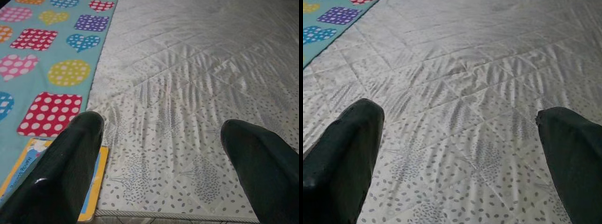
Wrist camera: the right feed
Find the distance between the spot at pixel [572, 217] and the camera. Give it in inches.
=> Maybe 3 in.
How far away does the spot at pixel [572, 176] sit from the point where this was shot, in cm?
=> Looks like 8 cm.
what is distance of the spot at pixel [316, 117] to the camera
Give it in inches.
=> The camera is 22 in from the spot at pixel [316, 117].
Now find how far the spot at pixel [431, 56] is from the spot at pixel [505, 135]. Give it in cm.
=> That's roughly 36 cm.
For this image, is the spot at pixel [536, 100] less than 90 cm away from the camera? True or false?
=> true
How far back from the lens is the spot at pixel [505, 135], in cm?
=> Close to 55 cm.
